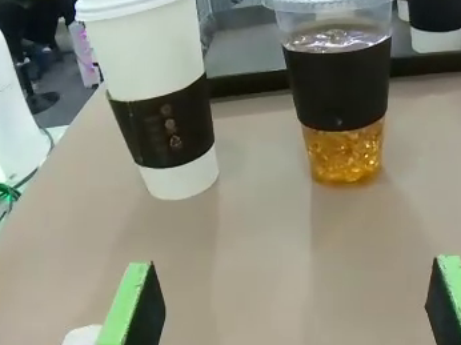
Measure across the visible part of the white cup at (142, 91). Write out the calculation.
Real size ≈ 7.3 cm
Edges: (107, 102), (204, 72)
Apparent size = sqrt((204 - 107)^2 + (102 - 72)^2) = 102 px
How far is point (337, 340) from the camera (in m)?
0.240
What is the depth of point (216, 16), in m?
0.735
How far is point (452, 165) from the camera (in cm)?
36.7
